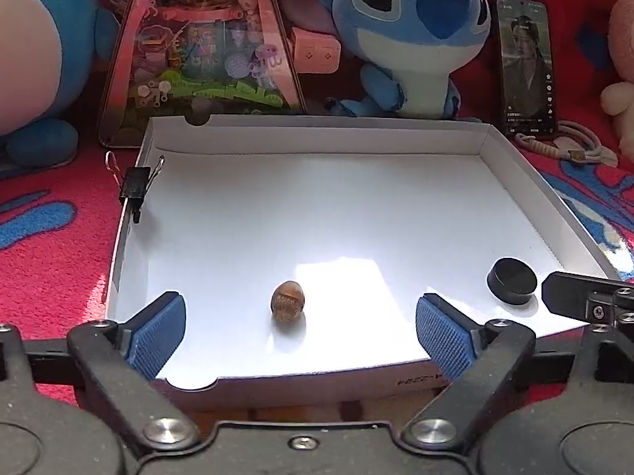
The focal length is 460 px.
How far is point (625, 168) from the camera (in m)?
0.43
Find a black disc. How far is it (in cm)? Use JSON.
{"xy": [510, 279], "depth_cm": 26.3}
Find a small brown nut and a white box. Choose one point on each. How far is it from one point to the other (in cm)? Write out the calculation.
Small brown nut: at (287, 304), depth ≈ 22.5 cm
White box: at (378, 213), depth ≈ 31.8 cm
Difference across the image ≈ 7.4 cm
Depth difference = 31.8 - 22.5 = 9.3 cm
Straight-line distance = √(difference across the image² + depth difference²) = √(7.4² + 9.3²) = 11.9 cm
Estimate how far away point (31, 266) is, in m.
0.23
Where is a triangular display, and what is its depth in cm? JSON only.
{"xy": [202, 34], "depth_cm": 33.2}
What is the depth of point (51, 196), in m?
0.29
